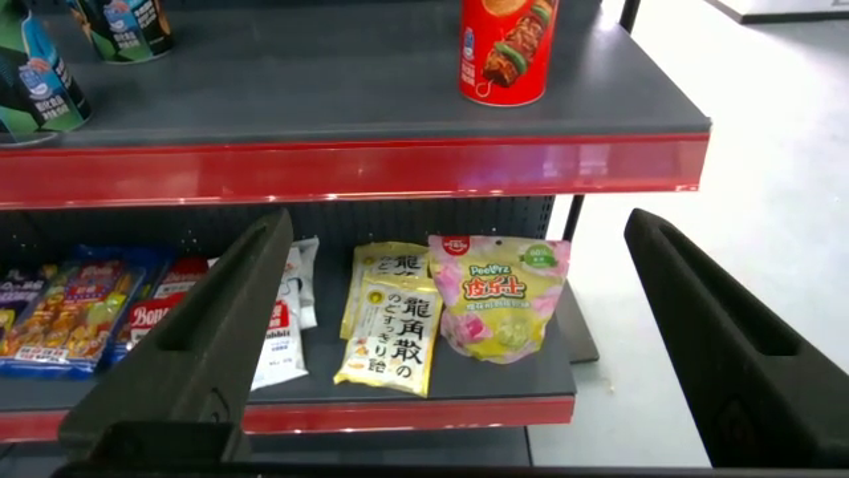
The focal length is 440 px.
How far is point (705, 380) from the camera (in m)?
0.089
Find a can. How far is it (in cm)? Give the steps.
Location: (506, 25)
Opposite edges: (460, 53), (549, 53)
Apparent size = 549 - 460 = 89 px
Actual size ≈ 6.0 cm
Depth = focal length · actual size / apparent size = 440 · 6.0 / 89 = 29.7 cm
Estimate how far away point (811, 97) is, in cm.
224.6
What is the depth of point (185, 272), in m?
0.736
